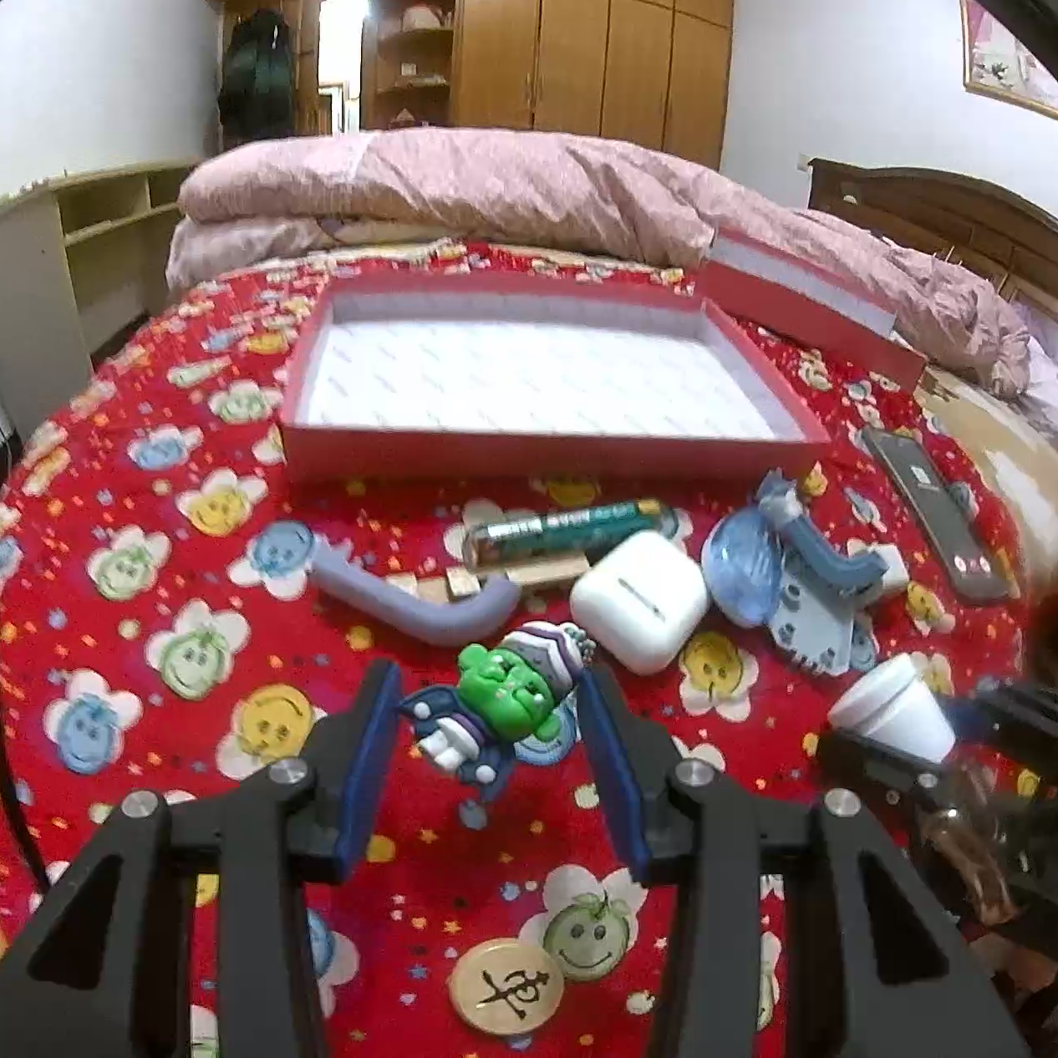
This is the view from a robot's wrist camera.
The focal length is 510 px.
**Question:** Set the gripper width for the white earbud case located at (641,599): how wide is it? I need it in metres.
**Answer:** About 0.042 metres across.

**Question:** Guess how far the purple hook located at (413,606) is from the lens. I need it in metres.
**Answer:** Roughly 0.168 metres.

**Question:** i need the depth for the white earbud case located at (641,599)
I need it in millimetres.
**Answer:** About 171 millimetres from the camera.

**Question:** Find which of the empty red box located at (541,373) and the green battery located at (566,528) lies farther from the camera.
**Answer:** The empty red box is farther.

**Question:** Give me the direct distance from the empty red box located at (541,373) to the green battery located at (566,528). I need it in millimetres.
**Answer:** Straight line: 138 millimetres.

